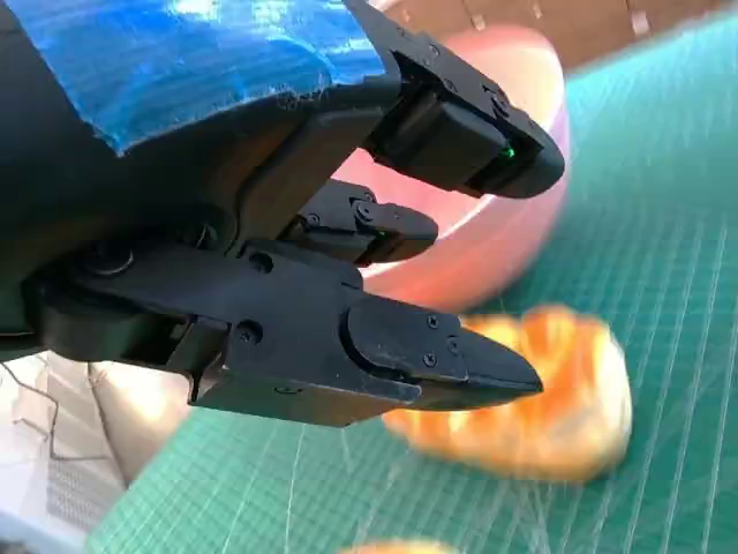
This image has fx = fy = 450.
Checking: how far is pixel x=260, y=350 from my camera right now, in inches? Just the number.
2.8
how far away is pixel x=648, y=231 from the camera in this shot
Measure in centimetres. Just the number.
24.4
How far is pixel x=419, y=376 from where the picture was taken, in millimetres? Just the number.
86
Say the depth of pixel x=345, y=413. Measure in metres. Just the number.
0.086
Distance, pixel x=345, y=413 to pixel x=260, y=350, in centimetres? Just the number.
2.5
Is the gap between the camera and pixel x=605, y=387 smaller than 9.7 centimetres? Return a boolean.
False
